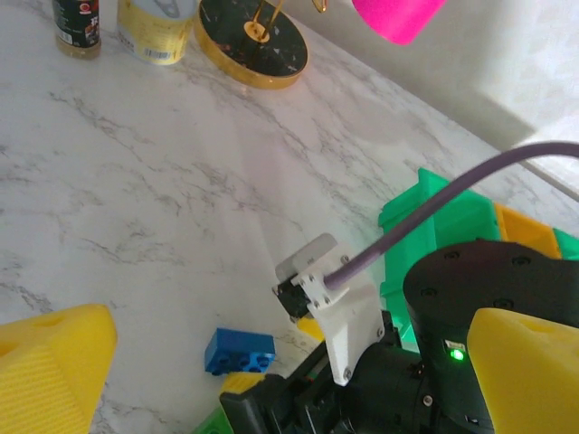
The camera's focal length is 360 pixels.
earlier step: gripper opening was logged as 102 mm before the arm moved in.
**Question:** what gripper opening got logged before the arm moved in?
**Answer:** the gripper opening was logged as 102 mm.

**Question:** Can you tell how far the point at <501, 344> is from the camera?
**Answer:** 8.2 cm

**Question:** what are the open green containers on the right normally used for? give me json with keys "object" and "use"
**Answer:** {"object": "green bins", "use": "storing and sorting small items"}

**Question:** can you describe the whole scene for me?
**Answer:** a black and white robot arm with a purple cable is reaching over a white marble-patterned surface, next to a few colorful toy bricks. green and orange bins sit behind it, and there's a can, a small bottle and a gold-rimmed stand near the top. two yellow gripper fingers poke in at the bottom corners.

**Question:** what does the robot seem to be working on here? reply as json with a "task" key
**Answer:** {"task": "picking up or sorting toy building bricks, probably into the bins"}

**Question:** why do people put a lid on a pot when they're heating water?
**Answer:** a lid traps heat and steam, so the water boils faster and uses less energy.

